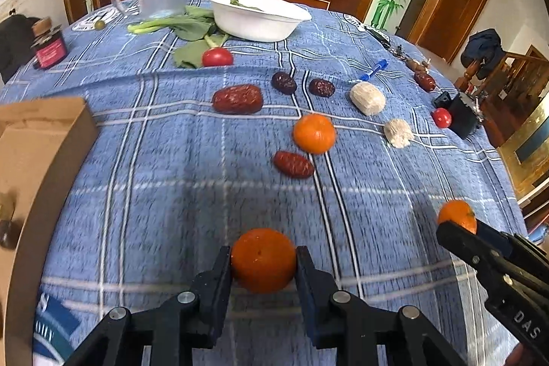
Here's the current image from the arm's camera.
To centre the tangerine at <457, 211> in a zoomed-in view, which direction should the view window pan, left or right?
right

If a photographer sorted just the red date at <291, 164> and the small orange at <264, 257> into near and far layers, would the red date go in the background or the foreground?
the background

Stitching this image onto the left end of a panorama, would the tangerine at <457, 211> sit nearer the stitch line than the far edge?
yes

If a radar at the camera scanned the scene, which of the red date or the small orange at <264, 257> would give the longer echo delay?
the red date

